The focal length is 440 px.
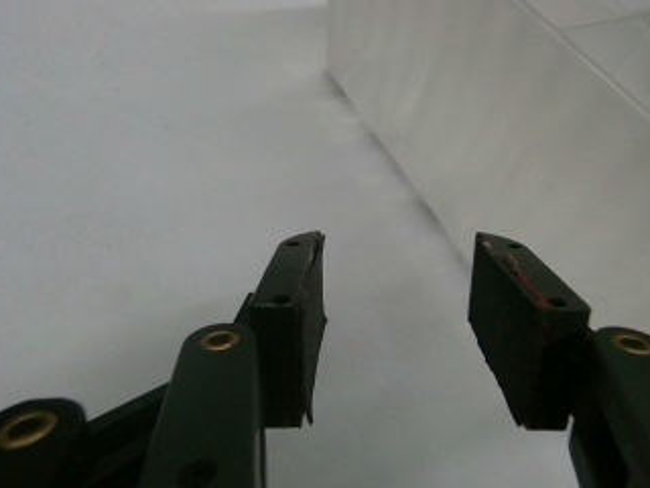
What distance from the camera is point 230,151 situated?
191 millimetres

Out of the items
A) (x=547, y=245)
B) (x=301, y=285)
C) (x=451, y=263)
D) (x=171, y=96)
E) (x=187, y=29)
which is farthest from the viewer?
(x=187, y=29)

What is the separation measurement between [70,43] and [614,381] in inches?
9.85

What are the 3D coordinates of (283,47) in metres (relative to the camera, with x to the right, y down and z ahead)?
(-0.022, -0.104, 0.235)

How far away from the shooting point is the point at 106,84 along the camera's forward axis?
203 mm

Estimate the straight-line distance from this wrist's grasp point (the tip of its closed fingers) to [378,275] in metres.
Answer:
0.055

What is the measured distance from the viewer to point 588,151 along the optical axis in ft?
0.348

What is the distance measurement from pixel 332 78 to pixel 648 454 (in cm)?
21.3

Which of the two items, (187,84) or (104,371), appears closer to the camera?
(104,371)

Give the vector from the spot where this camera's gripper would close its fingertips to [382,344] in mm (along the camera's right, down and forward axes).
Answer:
(3, 27, 40)

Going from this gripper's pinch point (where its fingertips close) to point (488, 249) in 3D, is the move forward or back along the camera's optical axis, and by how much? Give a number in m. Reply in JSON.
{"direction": "back", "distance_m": 0.021}

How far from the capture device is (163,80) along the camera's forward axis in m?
0.209

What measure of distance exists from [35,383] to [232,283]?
6.3 centimetres

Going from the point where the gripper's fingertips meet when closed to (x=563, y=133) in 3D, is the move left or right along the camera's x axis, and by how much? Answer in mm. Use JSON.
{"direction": "right", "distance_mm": 45}

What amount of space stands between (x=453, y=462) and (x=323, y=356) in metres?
0.052

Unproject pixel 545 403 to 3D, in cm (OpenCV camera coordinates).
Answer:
(3.8, 2.8, 7.3)

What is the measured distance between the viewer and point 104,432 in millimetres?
65

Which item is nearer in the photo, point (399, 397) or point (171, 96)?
point (399, 397)

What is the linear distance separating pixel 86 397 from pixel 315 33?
20.8cm

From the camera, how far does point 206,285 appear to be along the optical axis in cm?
15.6

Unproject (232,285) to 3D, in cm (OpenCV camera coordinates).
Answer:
(-3.2, 1.5, 15.8)

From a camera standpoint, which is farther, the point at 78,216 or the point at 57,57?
the point at 57,57

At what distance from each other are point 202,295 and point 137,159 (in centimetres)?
6.8

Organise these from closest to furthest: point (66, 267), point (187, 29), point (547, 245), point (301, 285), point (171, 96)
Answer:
1. point (301, 285)
2. point (547, 245)
3. point (66, 267)
4. point (171, 96)
5. point (187, 29)

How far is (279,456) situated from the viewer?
0.130 meters

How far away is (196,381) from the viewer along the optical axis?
2.54 inches

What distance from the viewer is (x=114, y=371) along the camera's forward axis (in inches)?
5.41
